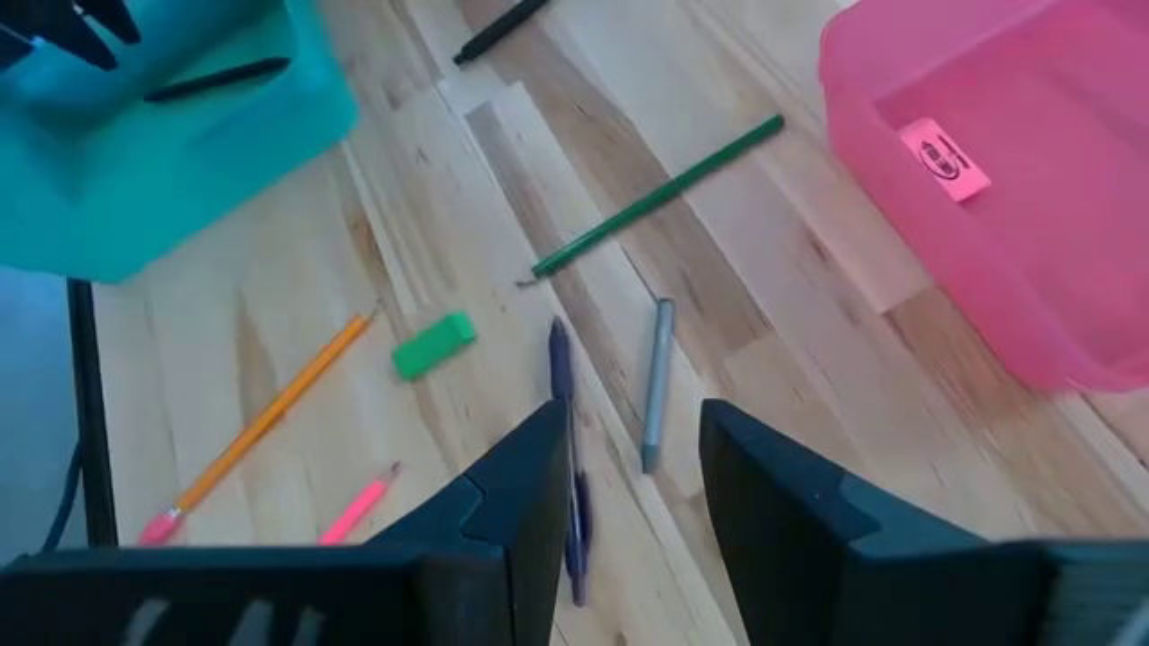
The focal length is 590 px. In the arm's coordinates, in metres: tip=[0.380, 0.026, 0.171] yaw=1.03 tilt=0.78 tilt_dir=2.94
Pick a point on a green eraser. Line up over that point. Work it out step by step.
Green eraser: pixel (449, 334)
Spot straight below the gripper: (732, 499)
Gap right in the picture ≈ -0.149 m
Gap up in the picture ≈ 0.094 m
Picture right, in the arm's axes = (cos(yaw), sin(yaw)) = (cos(1.03), sin(1.03)) = (0.515, 0.857)
Picture up, in the arm's axes = (-sin(yaw), cos(yaw)) = (-0.857, 0.515)
Move = gap right × picture right + gap up × picture up = -0.149 × (0.515, 0.857) + 0.094 × (-0.857, 0.515) = (-0.157, -0.079) m
New position = tip + move = (0.380, 0.026) + (-0.157, -0.079) = (0.223, -0.053) m
Distance to move = √((-0.157)² + (-0.079)²) = 0.176 m
Lined up before the move (within 0.02 m)? 0.176 ≥ 0.02, so no
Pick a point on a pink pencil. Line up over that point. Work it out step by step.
Pink pencil: pixel (372, 494)
Spot straight below the gripper: (732, 499)
Gap right in the picture ≈ -0.192 m
Gap up in the picture ≈ 0.006 m
Picture right, in the arm's axes = (cos(yaw), sin(yaw)) = (cos(1.03), sin(1.03)) = (0.515, 0.857)
Picture up, in the arm's axes = (-sin(yaw), cos(yaw)) = (-0.857, 0.515)
Move = gap right × picture right + gap up × picture up = -0.192 × (0.515, 0.857) + 0.006 × (-0.857, 0.515) = (-0.104, -0.161) m
New position = tip + move = (0.380, 0.026) + (-0.104, -0.161) = (0.276, -0.135) m
Distance to move = √((-0.104)² + (-0.161)²) = 0.192 m
Lined up before the move (within 0.02 m)? 0.192 ≥ 0.02, so no
